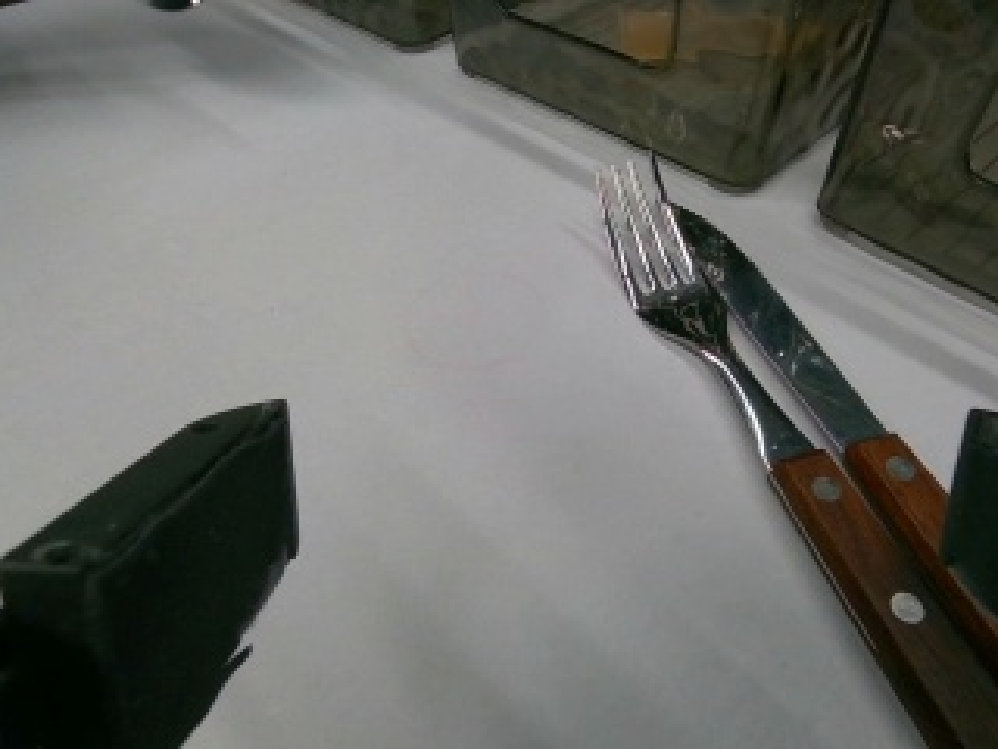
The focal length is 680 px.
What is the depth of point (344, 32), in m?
0.323
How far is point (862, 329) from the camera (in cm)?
18.2
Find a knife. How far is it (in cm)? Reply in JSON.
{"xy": [905, 491], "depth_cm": 13.9}
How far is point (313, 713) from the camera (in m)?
0.123
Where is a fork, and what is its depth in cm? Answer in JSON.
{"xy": [965, 713], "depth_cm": 11.1}
